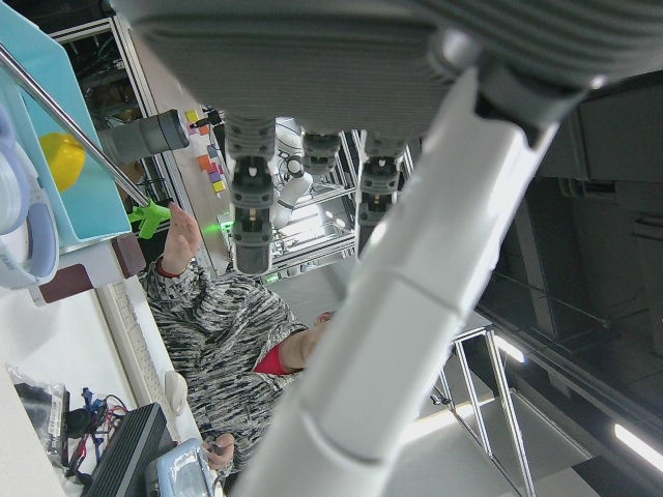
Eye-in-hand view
| which nearer point (303, 104) vs point (295, 392) | Point (295, 392). |
| point (241, 406) depth | 134.5 cm. |
| point (46, 326)/point (413, 271) closer to camera | Point (413, 271). |
